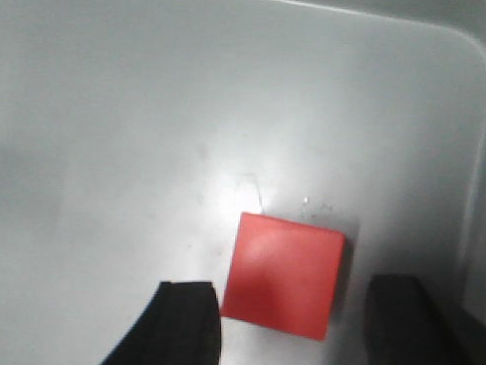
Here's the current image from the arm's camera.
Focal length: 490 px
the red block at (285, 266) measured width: 3.4 centimeters.
